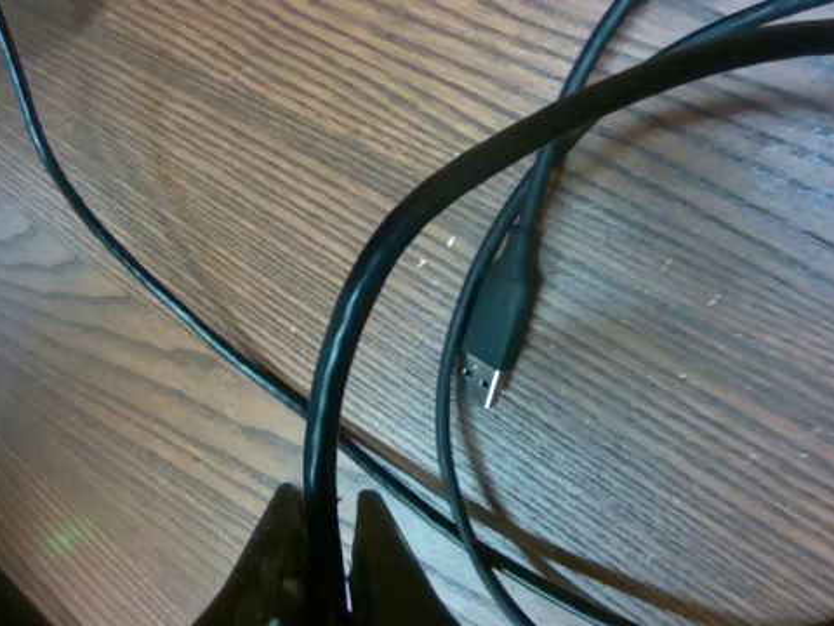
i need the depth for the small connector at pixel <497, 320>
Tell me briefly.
Roughly 15.1 centimetres from the viewpoint.

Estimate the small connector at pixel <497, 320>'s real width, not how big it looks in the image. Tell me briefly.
About 1.5 centimetres, judging by the image.

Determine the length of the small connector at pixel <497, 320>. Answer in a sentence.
It's about 4.9 centimetres long.

